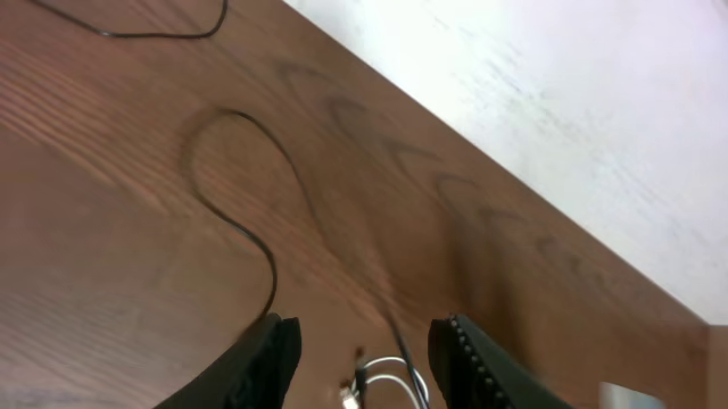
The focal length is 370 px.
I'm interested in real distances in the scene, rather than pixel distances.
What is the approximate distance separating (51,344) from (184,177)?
0.668ft

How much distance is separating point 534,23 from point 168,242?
0.490m

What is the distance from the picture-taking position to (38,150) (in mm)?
375

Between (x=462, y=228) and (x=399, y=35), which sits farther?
(x=462, y=228)

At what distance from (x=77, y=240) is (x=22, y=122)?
0.135 m

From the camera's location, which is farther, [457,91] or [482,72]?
[457,91]

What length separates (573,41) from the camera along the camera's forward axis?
0.431 metres

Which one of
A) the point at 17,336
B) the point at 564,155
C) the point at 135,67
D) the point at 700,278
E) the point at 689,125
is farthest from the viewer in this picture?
the point at 700,278

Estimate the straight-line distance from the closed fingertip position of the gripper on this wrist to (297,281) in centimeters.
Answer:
38.1

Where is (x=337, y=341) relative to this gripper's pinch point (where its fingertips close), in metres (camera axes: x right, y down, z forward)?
(-0.036, 0.139, 0.371)

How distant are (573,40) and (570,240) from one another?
409 millimetres

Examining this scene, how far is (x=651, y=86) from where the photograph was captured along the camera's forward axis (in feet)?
1.445

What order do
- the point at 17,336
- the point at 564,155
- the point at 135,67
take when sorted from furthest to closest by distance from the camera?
the point at 564,155
the point at 135,67
the point at 17,336

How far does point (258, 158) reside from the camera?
0.476 m

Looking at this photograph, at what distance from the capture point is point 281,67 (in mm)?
520

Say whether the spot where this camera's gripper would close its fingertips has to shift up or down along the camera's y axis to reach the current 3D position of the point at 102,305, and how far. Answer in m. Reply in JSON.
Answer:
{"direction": "down", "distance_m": 0.068}

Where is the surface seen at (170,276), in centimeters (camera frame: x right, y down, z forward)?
(-21.5, 7.9, 40.2)

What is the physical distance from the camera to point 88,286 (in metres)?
0.368

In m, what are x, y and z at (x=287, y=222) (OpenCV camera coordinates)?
(-0.101, 0.022, 0.472)

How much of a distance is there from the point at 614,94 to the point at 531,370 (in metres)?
0.431

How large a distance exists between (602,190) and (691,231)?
0.166 metres

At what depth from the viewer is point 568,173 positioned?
2.025 ft

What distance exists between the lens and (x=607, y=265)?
2.428 feet

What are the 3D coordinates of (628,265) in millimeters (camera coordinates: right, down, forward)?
(551, 127, 771)

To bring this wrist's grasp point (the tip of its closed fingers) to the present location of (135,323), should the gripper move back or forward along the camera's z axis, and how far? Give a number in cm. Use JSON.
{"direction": "forward", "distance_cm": 28.3}

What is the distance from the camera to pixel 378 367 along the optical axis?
482 mm

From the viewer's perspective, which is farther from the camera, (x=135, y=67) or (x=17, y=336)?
(x=135, y=67)
